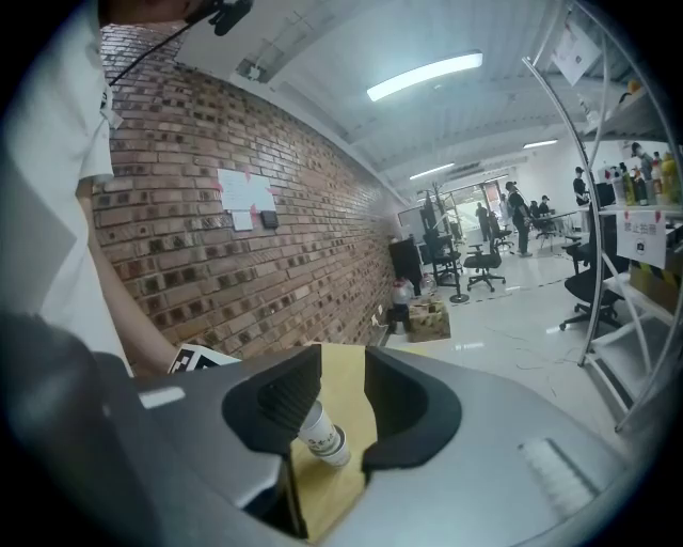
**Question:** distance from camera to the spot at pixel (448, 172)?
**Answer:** Approximately 376 centimetres

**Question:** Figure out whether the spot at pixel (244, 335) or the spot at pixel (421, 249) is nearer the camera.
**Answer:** The spot at pixel (244, 335)

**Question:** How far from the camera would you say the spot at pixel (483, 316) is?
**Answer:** Approximately 144 centimetres

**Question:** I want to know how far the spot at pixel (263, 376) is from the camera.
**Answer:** Approximately 6 centimetres

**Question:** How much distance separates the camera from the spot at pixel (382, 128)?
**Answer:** Approximately 192 centimetres

